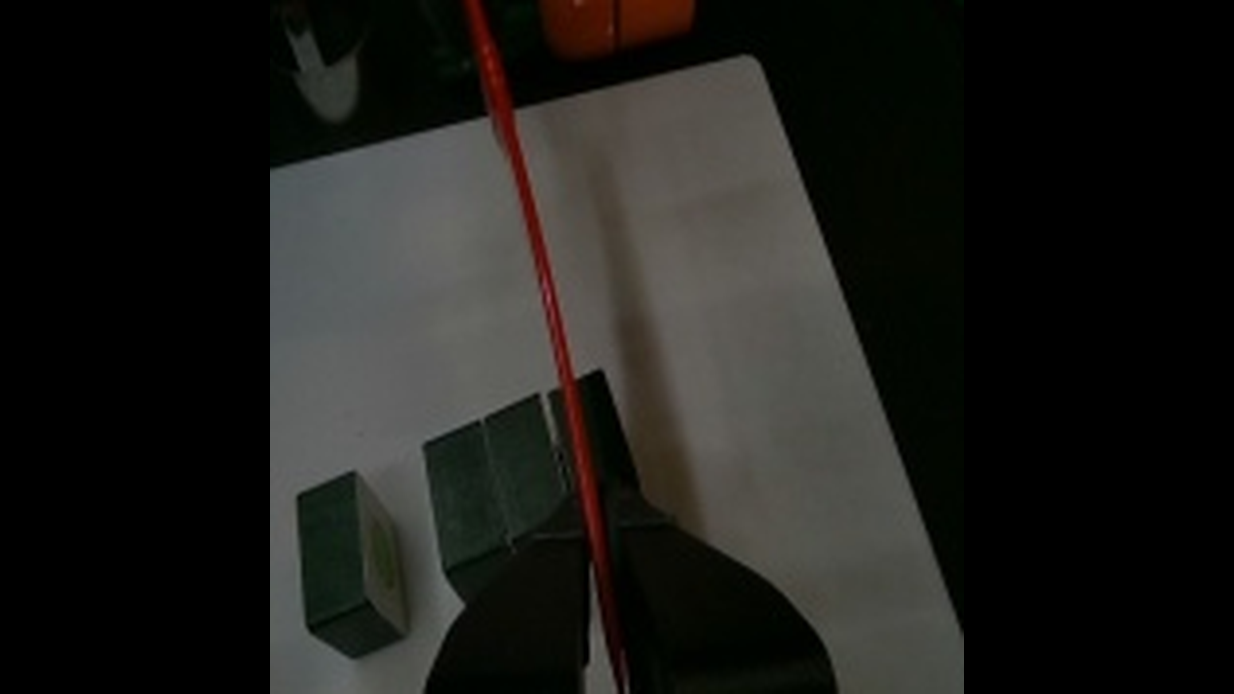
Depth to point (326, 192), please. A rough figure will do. 250 millimetres.
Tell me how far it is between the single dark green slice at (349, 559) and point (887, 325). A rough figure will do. 186 millimetres.
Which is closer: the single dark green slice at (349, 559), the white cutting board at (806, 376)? The single dark green slice.
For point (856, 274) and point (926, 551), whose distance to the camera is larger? Point (856, 274).
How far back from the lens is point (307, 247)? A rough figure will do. 240 millimetres.
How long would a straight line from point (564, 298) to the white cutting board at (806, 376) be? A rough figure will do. 89 millimetres.
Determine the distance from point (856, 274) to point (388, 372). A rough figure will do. 173 millimetres.
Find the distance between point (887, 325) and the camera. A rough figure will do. 217 millimetres.
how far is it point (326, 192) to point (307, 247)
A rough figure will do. 21 millimetres.
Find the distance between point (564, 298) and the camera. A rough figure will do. 226 millimetres.
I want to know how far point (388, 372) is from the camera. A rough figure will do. 216 millimetres.
